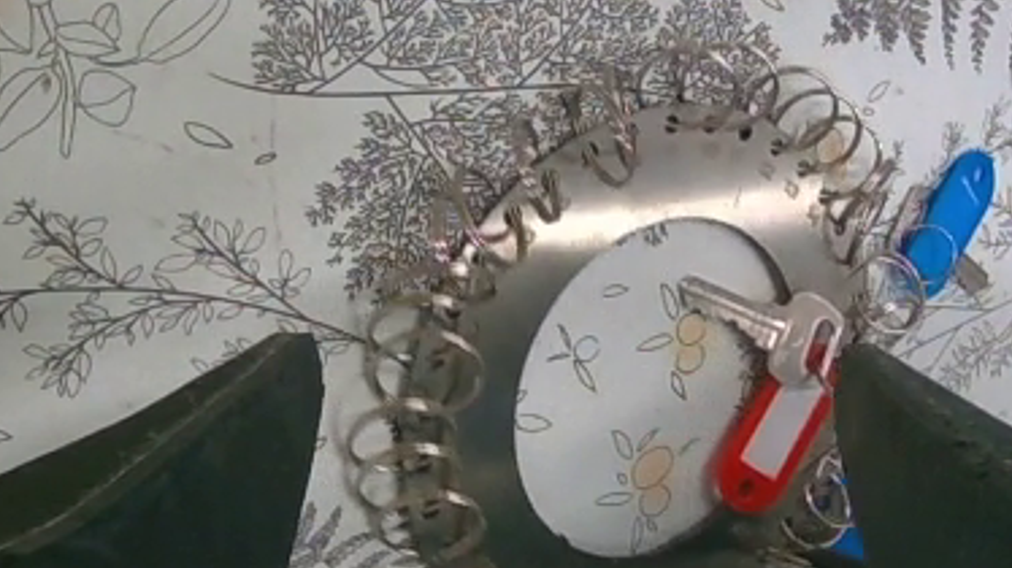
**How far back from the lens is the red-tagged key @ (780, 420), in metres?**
Approximately 0.287 metres.

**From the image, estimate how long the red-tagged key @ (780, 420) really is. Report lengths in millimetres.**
Approximately 39 millimetres.

